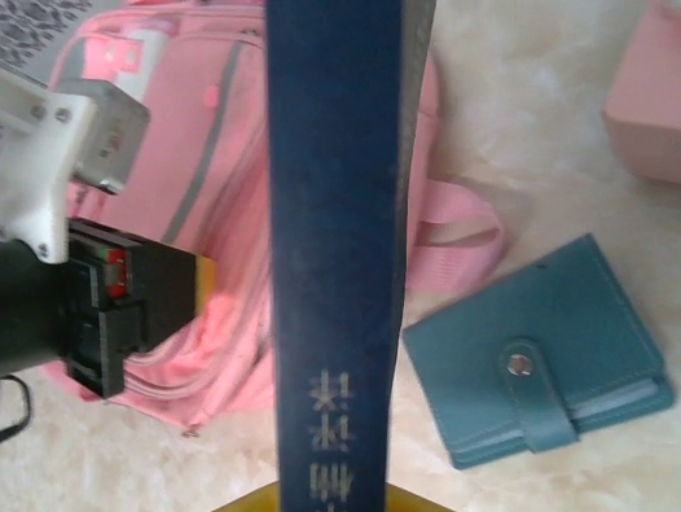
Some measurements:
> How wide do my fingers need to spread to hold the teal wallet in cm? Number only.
10.1
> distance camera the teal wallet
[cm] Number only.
22.7
